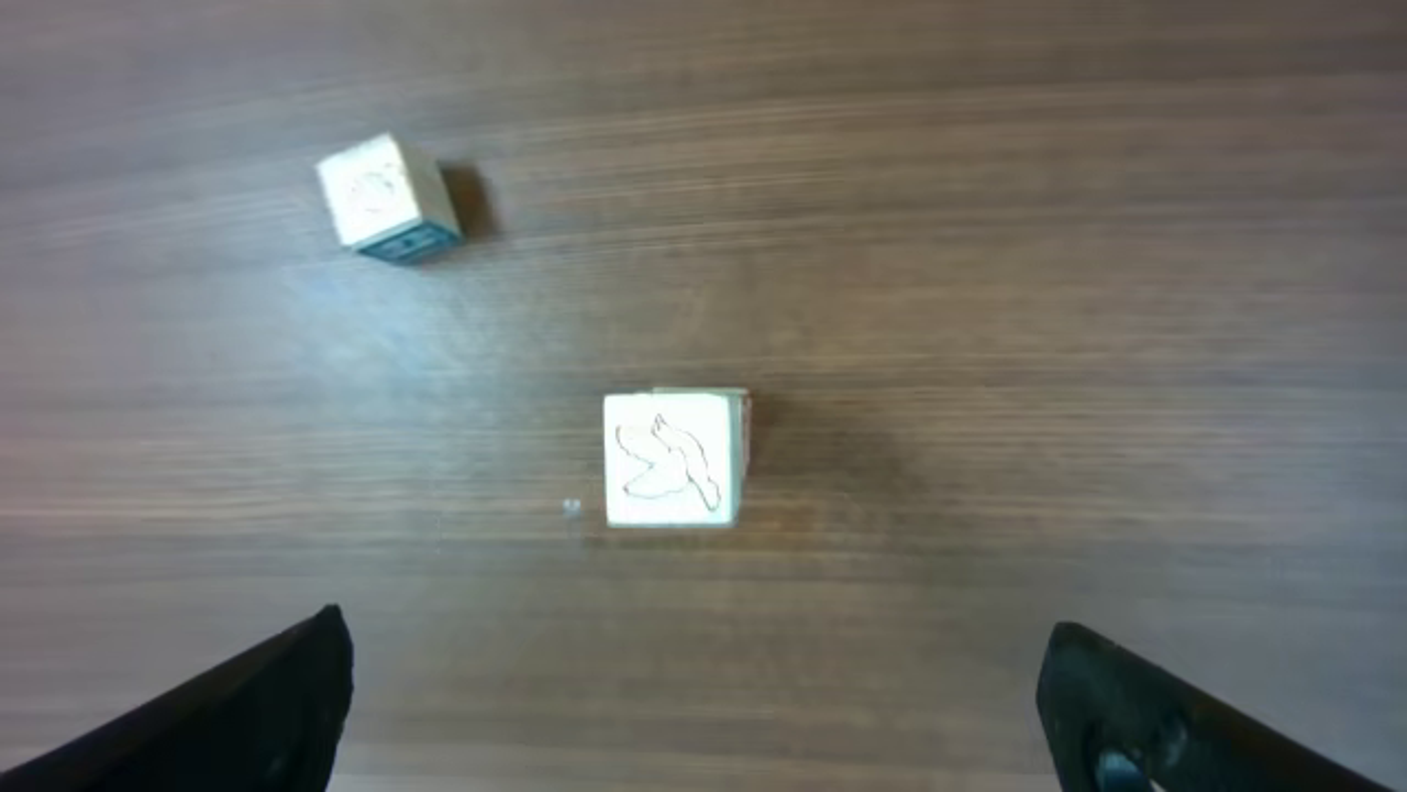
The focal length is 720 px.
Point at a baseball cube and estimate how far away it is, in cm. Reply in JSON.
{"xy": [383, 179], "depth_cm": 24.1}
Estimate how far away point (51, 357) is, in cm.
29.2
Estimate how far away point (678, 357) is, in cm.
25.9
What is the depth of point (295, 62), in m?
0.277
